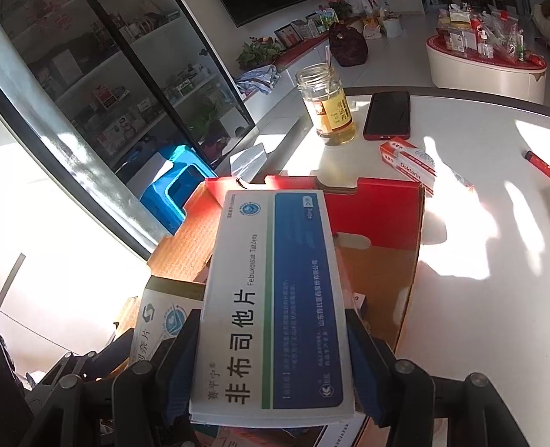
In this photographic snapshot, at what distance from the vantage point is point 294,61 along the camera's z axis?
1845mm

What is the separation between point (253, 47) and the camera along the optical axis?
5.529ft

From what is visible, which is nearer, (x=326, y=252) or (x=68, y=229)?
(x=326, y=252)

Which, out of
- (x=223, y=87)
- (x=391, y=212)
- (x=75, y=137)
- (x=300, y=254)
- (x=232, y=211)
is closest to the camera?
(x=300, y=254)

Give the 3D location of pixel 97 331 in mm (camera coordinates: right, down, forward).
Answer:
(-789, 460, 921)

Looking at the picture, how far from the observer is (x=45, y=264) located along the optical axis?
0.676m

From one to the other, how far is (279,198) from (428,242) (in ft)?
0.589

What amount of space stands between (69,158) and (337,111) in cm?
76.4

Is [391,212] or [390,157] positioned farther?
[390,157]

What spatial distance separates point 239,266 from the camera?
120 millimetres

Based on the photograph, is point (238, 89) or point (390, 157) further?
point (238, 89)

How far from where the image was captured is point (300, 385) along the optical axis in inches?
3.23

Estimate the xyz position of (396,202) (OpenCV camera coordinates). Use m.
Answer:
(0.099, -0.018, 0.202)

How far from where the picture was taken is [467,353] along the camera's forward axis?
159 mm

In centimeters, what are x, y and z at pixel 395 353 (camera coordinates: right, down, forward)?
(10.2, 10.7, 18.8)

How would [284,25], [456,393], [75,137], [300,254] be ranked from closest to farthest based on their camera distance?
[456,393] < [300,254] < [75,137] < [284,25]

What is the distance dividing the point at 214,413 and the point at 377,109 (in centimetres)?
47.6

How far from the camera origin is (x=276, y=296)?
0.357ft

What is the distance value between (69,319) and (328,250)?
1.178 meters

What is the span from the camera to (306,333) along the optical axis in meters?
0.097

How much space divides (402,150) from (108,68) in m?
1.315

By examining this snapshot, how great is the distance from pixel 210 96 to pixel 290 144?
1244mm

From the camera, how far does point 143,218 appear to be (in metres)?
0.883
